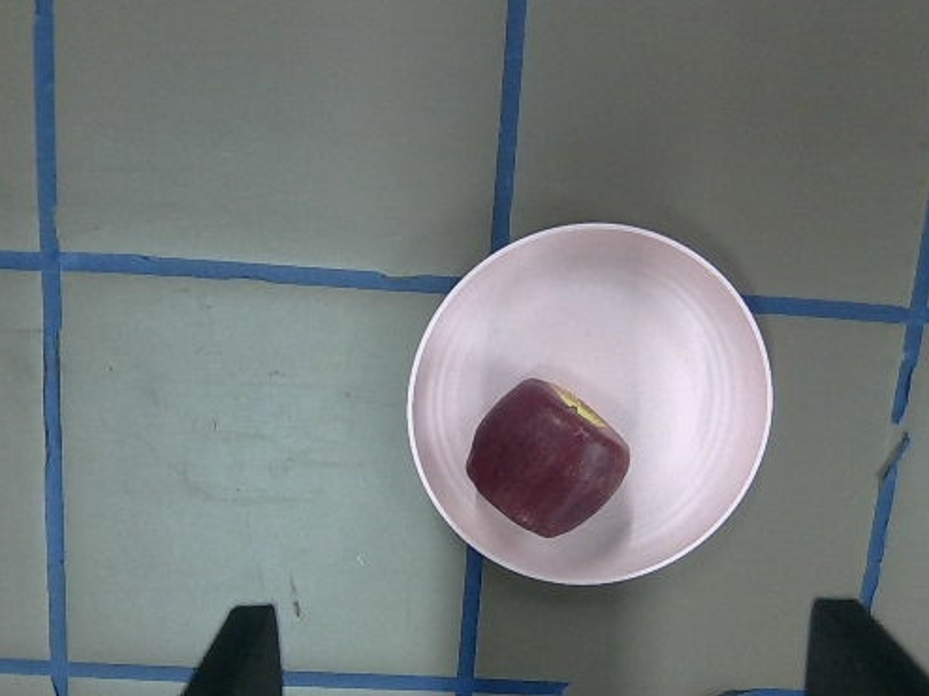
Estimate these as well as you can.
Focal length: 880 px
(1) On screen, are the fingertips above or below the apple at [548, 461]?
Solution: In the photo, the fingertips are below the apple at [548, 461].
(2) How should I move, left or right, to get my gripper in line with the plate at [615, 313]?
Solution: Hmm, right.
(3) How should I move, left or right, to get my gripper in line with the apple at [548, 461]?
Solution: Hmm, right.
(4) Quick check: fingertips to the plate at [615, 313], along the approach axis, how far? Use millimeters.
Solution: 338 mm from the fingertips.
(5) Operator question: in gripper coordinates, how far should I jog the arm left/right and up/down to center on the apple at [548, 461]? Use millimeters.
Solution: It's 16 mm to the right and 39 mm down in the gripper's frame.
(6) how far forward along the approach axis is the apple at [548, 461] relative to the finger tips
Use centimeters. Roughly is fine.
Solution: I'd say 26 cm.
